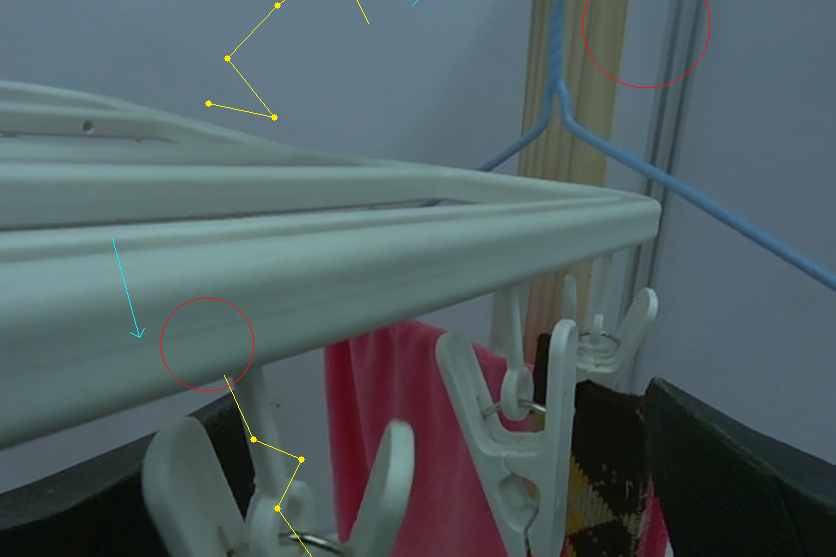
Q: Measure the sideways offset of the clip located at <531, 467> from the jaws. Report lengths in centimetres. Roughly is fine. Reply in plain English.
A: For the clip located at <531, 467>: 2 cm right.
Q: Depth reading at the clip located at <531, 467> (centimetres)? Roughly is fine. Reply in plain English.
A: Roughly 14 cm from the viewpoint.
